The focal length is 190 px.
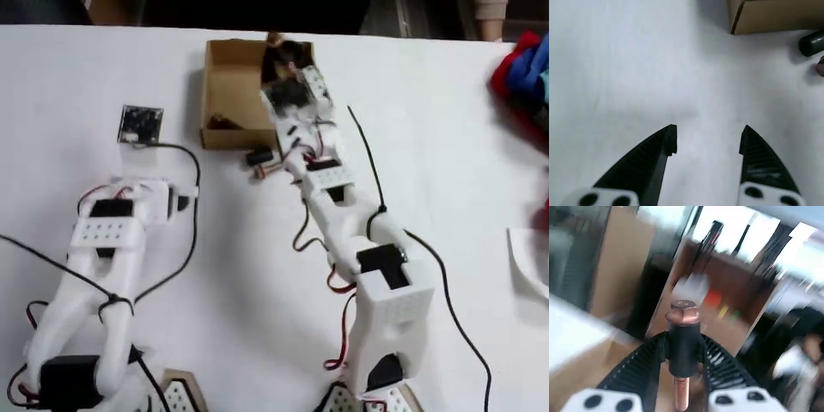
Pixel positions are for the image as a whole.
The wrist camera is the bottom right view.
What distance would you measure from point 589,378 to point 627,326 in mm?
1383

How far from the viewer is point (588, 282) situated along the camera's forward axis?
106.4cm

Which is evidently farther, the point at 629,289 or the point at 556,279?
the point at 629,289

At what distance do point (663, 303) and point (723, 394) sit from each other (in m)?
1.049

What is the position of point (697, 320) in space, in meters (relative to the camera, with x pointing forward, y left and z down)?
(0.119, -0.004, 0.007)

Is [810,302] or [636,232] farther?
[810,302]

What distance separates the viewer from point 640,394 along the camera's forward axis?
8.1 centimetres

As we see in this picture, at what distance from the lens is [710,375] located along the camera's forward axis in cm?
9.1

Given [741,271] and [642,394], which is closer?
[642,394]

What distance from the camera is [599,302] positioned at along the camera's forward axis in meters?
1.129

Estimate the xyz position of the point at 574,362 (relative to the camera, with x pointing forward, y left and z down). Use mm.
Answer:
(227, 135, 62)

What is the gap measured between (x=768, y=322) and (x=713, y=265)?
2.559 feet

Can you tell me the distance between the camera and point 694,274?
4.065 feet

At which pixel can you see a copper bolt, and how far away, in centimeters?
(683, 311), 11.5 centimeters

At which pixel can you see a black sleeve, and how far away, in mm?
(683,348), 123 mm

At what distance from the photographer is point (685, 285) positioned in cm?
112.6

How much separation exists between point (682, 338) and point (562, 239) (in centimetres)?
102.2

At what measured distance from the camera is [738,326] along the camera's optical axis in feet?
3.375

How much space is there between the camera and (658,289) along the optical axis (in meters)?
1.596
